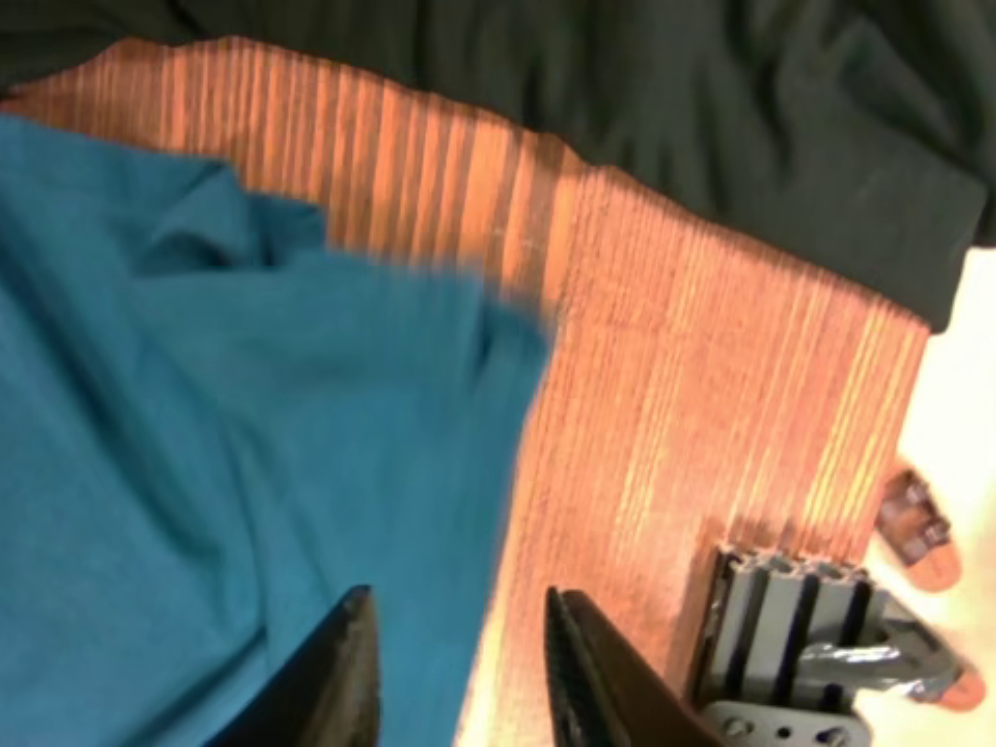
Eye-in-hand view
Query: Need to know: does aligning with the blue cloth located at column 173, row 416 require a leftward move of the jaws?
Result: Yes.
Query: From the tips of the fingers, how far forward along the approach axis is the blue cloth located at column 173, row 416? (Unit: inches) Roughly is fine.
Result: The blue cloth located at column 173, row 416: 6 inches.
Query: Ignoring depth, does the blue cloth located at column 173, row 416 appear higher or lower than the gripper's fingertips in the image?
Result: The blue cloth located at column 173, row 416 is higher in the image.
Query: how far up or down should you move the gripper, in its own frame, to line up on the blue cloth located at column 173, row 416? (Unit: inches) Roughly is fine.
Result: You'd move 2 inches down.
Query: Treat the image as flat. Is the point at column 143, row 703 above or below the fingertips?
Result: The point at column 143, row 703 appears below the fingertips in the image.
